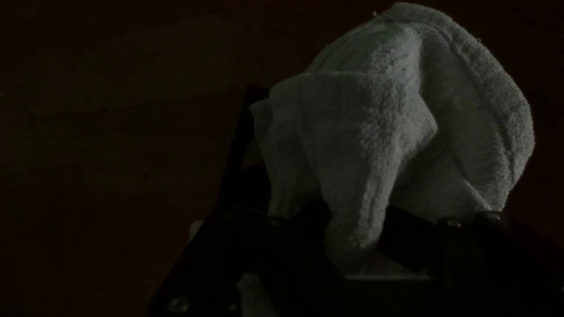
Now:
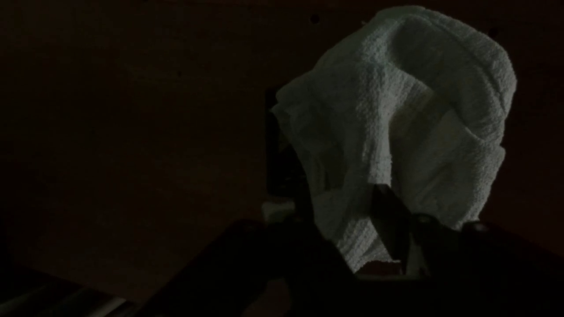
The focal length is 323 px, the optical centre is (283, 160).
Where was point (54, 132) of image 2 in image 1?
[19, 264]
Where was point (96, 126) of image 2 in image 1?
[63, 248]
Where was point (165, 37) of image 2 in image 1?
[128, 142]
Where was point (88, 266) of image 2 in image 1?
out of view
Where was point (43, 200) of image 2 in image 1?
out of view
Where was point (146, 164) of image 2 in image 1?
[120, 282]
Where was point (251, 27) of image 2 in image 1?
[212, 116]
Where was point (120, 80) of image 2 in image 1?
[85, 194]
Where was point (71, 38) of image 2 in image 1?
[33, 161]
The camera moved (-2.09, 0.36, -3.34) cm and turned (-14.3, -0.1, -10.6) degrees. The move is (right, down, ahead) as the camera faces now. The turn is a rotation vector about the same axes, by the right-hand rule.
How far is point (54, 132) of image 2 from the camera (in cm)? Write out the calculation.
In image 1: (19, 264)
Lens distortion: small
With the camera's turn undone = (19, 264) rotated by (14.3, 0.1, 10.6) degrees = (21, 132)
Disparity in x = 21 - 54 = -33 px
Pixels from centre = 21 - 283 = -262 px
Depth = (focal length * move right - pixels from centre * move ahead) / disparity = (323 * (-2.09) - (-262) * (-3.34)) / (-33) = (-675.07 - 875.08) / (-33) = -1550.15 / (-33) = 47.0 cm
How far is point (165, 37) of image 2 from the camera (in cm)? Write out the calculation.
In image 1: (128, 142)
Lens distortion: small
With the camera's turn undone = (128, 142) rotated by (14.3, 0.1, 10.6) degrees = (134, 28)
Disparity in x = 134 - 165 = -31 px
Pixels from centre = 134 - 283 = -149 px
Depth = (focal length * move right - pixels from centre * move ahead) / disparity = (323 * (-2.09) - (-149) * (-3.34)) / (-31) = (-675.07 - 497.66) / (-31) = -1172.73 / (-31) = 37.8 cm
